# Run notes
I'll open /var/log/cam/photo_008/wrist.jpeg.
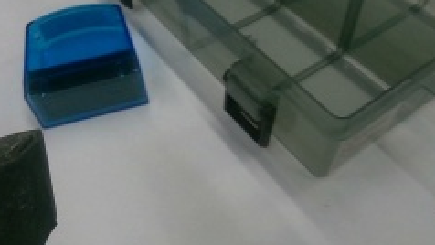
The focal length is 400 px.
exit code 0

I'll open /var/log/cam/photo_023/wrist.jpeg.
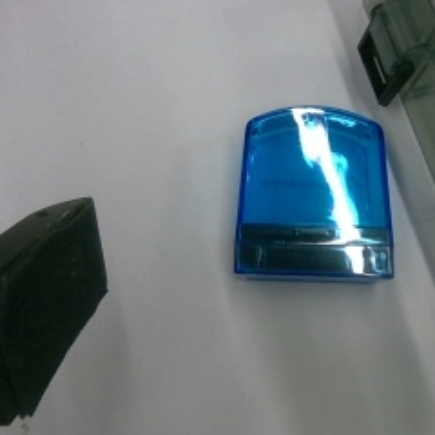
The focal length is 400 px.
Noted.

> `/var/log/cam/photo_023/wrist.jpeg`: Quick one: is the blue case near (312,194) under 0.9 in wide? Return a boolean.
false
